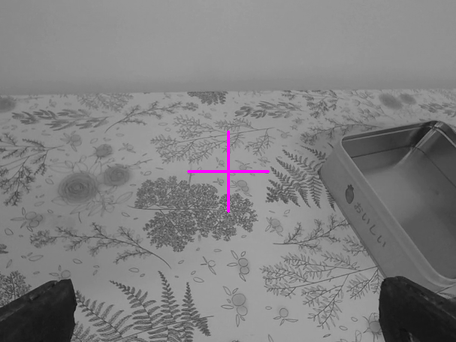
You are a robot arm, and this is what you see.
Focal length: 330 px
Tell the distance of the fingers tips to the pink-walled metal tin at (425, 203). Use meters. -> About 0.409 m.
